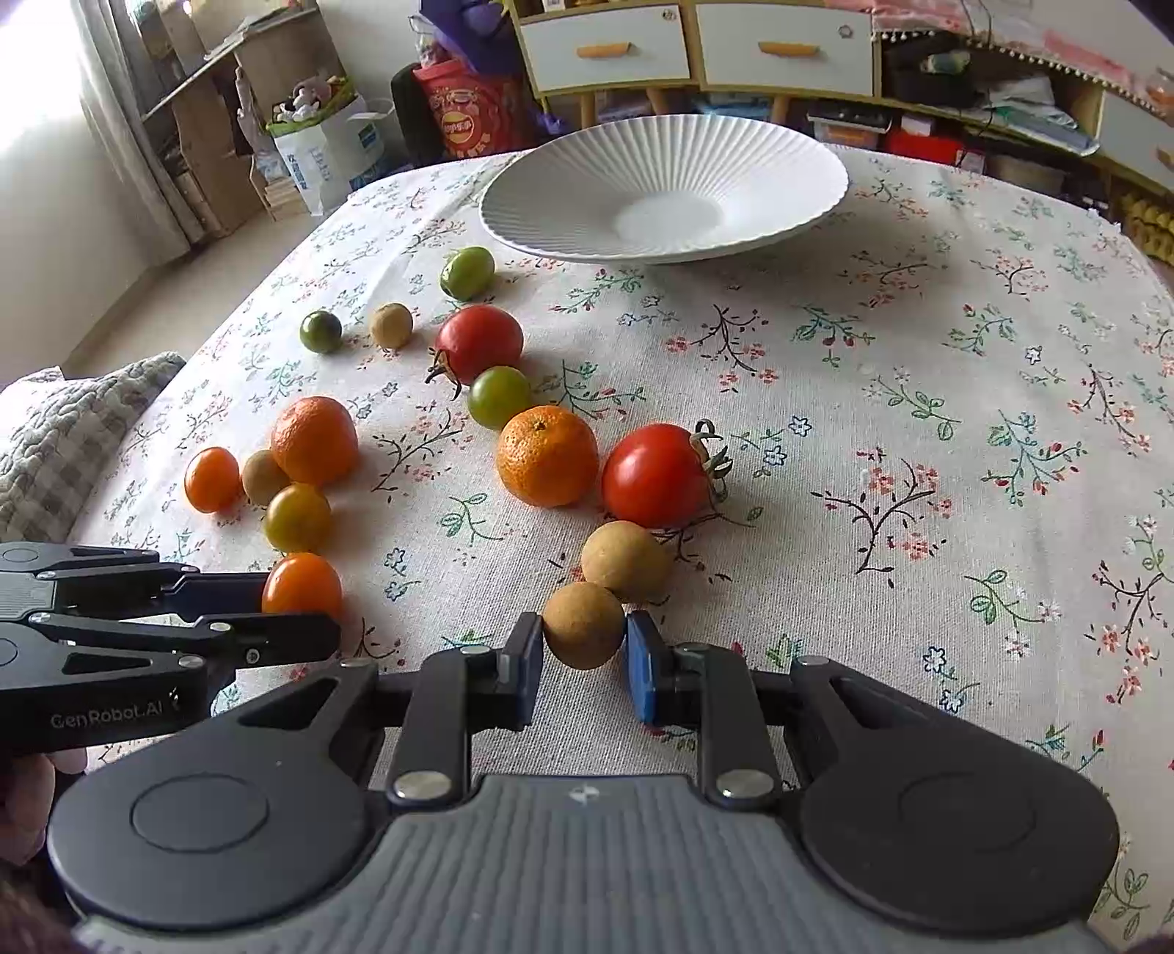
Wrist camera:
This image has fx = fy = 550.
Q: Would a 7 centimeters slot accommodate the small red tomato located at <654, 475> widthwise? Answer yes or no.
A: Yes
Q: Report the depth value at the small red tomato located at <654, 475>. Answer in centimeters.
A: About 17.1 centimeters.
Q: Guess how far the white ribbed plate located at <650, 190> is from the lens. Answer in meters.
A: The depth is 0.312 meters.
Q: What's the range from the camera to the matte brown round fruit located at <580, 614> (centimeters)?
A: 13.5 centimeters.
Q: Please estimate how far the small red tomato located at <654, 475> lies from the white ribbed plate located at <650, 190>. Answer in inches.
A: Somewhere around 9.4 inches.
